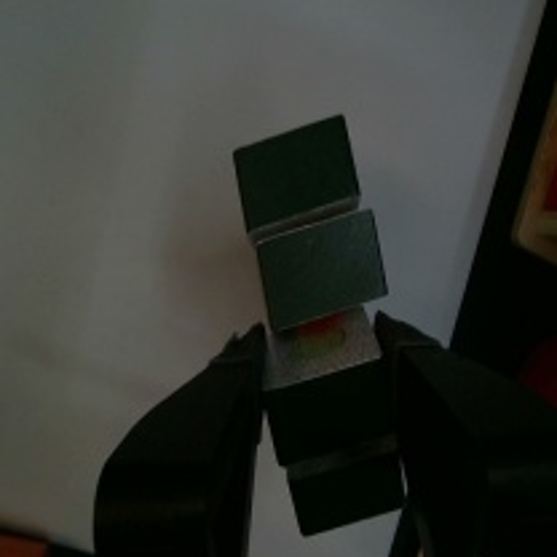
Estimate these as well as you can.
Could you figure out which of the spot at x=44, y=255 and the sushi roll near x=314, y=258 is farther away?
spot at x=44, y=255

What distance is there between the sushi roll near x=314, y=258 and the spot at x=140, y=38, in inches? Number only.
5.6

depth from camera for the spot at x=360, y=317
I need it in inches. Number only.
4.8

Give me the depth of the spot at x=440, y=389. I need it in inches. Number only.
3.6

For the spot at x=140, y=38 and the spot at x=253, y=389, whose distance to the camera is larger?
spot at x=140, y=38

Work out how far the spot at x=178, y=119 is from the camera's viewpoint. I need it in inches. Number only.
8.2

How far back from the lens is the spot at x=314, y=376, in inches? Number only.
4.2

